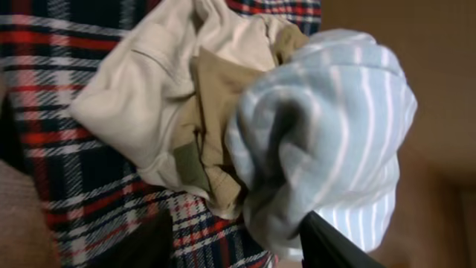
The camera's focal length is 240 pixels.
Operator: To lose sight of the garment at (321, 120) as quickly as possible by panning, which way should the camera go, right or left?
Robot: Left
Operator: Should a person facing the camera turn right to look at the garment at (321, 120)?
Robot: No
